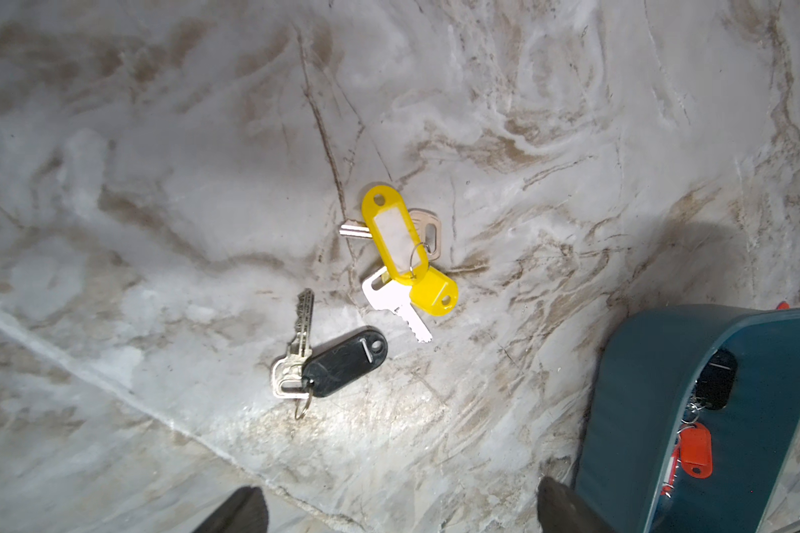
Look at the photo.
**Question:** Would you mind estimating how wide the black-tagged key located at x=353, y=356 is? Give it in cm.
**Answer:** 2.1cm

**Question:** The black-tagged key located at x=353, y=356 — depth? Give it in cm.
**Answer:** 18.0cm

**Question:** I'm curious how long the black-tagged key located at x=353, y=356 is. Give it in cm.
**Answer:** 4.5cm

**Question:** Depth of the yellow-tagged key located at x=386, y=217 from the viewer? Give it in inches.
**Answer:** 6.5in

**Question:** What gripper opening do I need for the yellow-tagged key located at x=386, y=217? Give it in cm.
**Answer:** 2.1cm

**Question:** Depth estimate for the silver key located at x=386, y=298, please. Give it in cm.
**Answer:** 18.1cm

